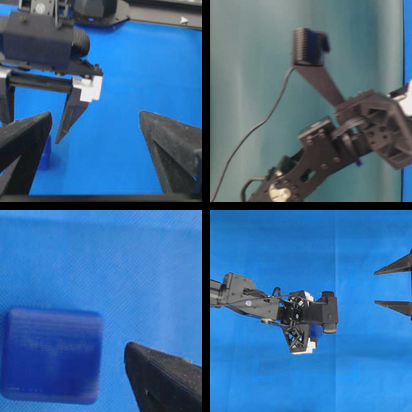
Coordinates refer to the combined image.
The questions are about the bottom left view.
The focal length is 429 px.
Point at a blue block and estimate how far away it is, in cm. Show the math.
Location: (51, 354)
Edges: (2, 352), (100, 358)
Span in the image = sqrt((100 - 2)**2 + (358 - 352)**2) = 98 px
Actual span ~ 4.0 cm
Depth = focal length * actual span / span in the image = 429 * 4.0 / 98 = 17.5 cm
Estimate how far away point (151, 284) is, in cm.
21.8
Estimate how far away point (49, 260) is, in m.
0.213
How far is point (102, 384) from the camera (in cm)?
21.8
